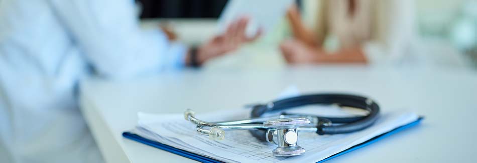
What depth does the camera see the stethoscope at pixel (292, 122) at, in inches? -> 36.5
